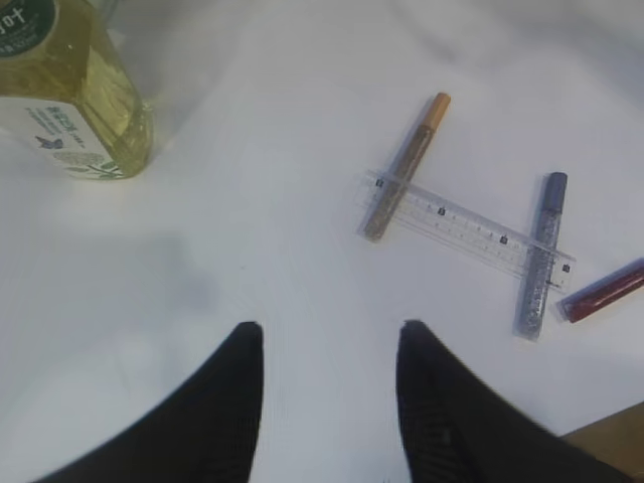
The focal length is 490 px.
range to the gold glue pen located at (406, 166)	0.370 m
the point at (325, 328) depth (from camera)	0.344 m
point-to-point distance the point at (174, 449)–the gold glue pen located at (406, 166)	0.322 m
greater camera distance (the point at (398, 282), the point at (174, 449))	The point at (398, 282)
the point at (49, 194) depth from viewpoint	0.342 m
